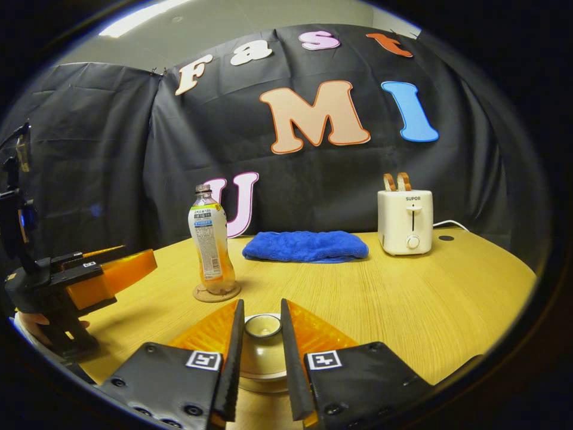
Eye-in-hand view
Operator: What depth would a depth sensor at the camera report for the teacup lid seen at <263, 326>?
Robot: The teacup lid seen at <263, 326> sits about 4.4 inches away.
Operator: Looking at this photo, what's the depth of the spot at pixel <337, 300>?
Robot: I'd estimate 10.3 inches.
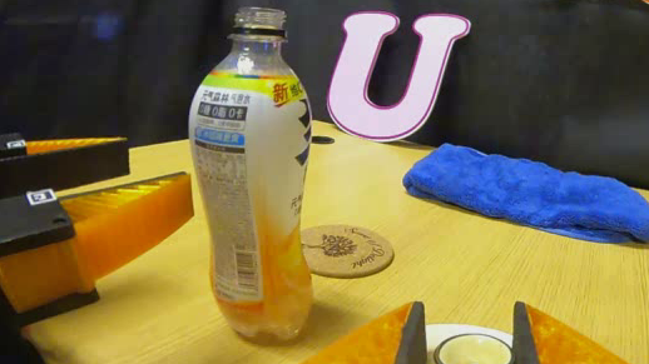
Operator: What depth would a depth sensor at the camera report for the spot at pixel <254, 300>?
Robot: The spot at pixel <254, 300> sits about 8.0 inches away.
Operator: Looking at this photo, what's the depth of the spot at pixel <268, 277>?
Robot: I'd estimate 8.0 inches.
